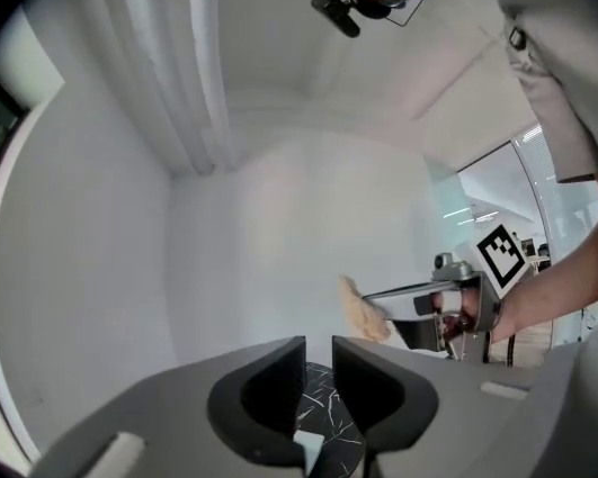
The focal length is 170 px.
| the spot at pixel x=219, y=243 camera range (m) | 1.09 |
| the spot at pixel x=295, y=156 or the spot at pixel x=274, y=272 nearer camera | spot at pixel x=274, y=272 |
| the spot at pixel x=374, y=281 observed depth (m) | 1.12 |
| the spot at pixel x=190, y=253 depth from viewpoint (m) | 1.05 |
